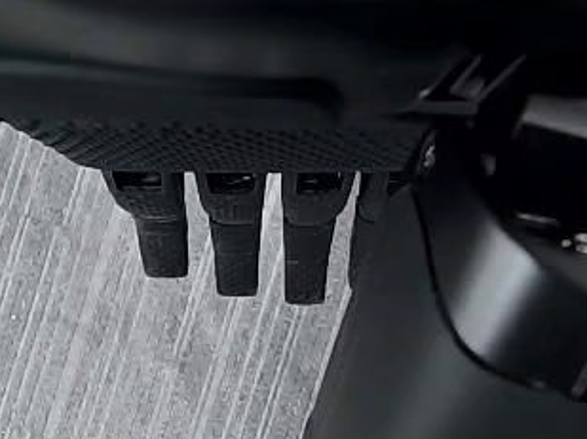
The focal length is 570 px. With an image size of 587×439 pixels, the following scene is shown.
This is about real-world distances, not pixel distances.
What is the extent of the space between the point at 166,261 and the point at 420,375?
0.10 metres

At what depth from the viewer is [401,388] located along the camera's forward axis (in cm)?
7.7

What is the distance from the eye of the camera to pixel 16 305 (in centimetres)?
60.9

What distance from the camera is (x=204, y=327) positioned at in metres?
0.60

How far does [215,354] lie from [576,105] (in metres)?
0.56

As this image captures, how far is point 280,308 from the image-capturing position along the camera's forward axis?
592 millimetres

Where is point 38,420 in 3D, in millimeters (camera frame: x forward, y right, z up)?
(599, -277, -219)

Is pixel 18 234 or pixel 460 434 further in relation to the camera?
pixel 18 234

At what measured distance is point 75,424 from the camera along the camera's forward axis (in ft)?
1.96

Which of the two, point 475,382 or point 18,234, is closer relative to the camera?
point 475,382

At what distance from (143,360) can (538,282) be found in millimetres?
584

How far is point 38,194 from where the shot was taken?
2.027ft

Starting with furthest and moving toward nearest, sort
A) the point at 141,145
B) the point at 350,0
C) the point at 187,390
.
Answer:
the point at 187,390, the point at 141,145, the point at 350,0

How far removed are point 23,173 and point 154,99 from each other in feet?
2.04

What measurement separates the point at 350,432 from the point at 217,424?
544 mm

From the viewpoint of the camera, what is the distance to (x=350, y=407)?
8.3 centimetres

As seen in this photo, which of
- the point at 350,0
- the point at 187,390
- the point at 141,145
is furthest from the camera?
the point at 187,390

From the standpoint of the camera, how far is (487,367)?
0.228 feet

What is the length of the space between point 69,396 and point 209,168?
0.59 m

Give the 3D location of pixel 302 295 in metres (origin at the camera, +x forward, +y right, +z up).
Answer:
(0.169, 0.003, -0.023)

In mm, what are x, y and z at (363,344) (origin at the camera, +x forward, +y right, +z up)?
(80, 10, -18)

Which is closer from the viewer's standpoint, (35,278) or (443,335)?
(443,335)

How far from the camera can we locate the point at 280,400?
0.58 metres
